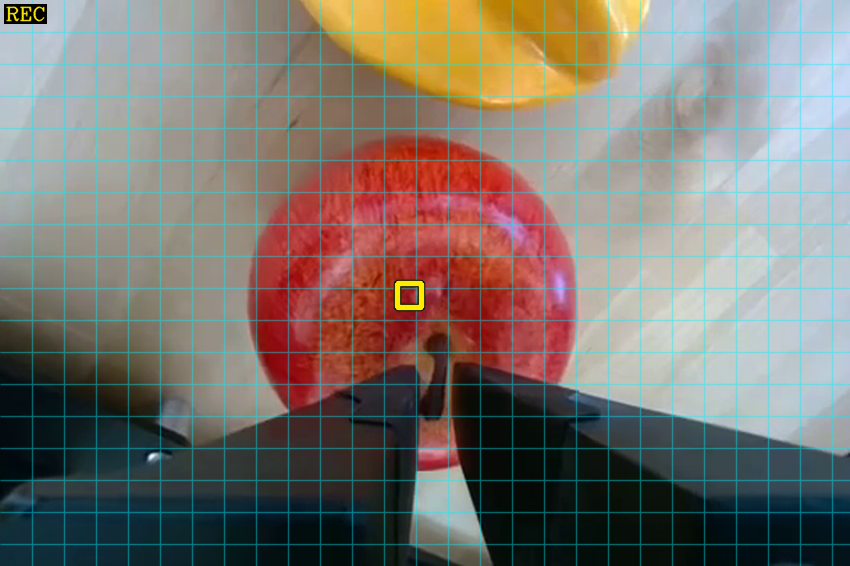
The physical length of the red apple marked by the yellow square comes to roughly 73 millimeters.
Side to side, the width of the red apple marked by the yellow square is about 51 millimeters.
